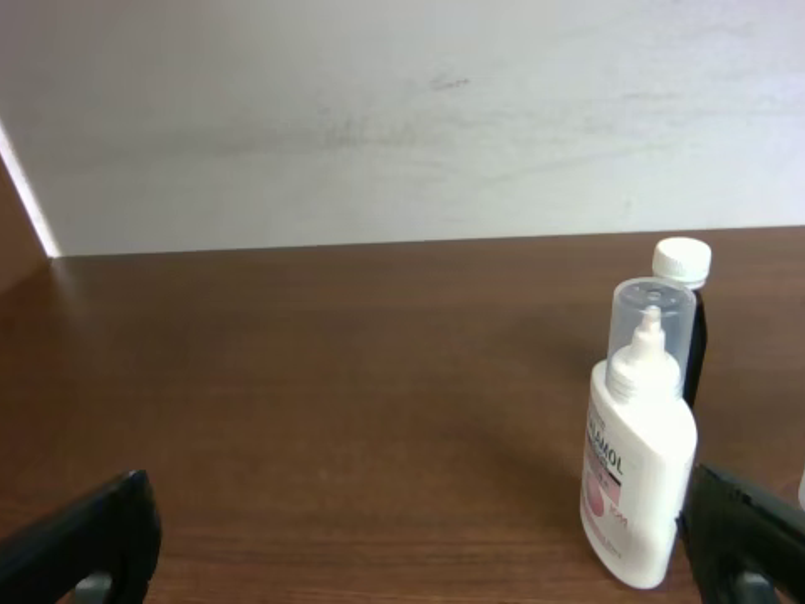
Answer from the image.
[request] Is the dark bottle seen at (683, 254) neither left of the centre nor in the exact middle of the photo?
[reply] Yes.
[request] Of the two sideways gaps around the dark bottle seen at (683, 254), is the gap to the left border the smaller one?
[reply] No.
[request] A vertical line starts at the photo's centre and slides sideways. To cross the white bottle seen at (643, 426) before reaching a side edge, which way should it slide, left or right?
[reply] Right.
